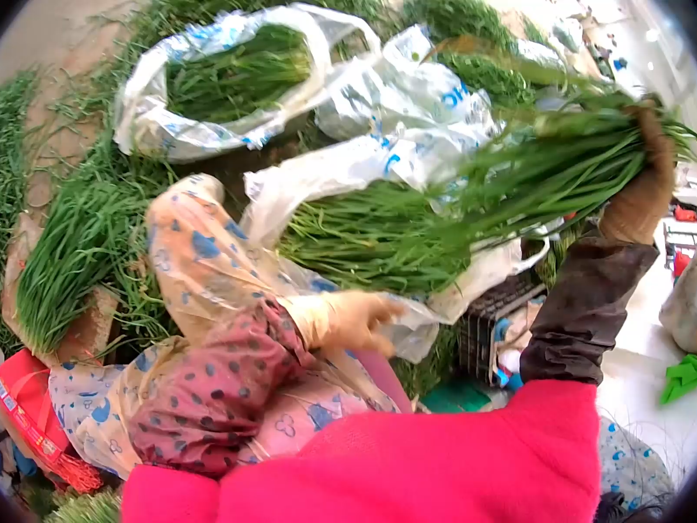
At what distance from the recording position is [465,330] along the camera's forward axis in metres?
0.985

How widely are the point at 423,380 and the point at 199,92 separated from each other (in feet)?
4.232

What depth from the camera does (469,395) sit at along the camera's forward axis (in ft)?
3.041

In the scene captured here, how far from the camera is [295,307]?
253mm

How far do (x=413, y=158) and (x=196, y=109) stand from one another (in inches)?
21.46

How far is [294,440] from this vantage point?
0.742 ft

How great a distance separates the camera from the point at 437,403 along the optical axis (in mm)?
979

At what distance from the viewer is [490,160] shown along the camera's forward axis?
21.8 centimetres

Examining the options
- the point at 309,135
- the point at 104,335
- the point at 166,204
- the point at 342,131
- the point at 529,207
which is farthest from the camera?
the point at 309,135

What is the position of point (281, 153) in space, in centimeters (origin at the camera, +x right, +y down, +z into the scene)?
(-21.3, -34.7, 78.8)

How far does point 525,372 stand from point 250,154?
0.861 m

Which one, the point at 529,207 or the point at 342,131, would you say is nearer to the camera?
the point at 529,207

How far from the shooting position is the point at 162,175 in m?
0.534

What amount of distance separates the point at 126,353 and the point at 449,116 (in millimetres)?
982

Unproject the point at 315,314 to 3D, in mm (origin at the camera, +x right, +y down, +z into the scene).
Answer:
(-32, 51, 251)

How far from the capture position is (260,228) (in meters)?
0.355

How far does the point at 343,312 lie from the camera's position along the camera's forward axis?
27.2 centimetres

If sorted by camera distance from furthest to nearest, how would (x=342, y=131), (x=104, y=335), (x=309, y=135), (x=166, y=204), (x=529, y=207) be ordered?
(x=309, y=135) > (x=342, y=131) > (x=104, y=335) > (x=166, y=204) > (x=529, y=207)

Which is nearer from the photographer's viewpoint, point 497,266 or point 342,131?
point 497,266

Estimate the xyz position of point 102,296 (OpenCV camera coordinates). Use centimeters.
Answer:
(-51.8, 7.3, 37.8)

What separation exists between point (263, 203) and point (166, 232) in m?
0.137

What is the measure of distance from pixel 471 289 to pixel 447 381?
752 mm
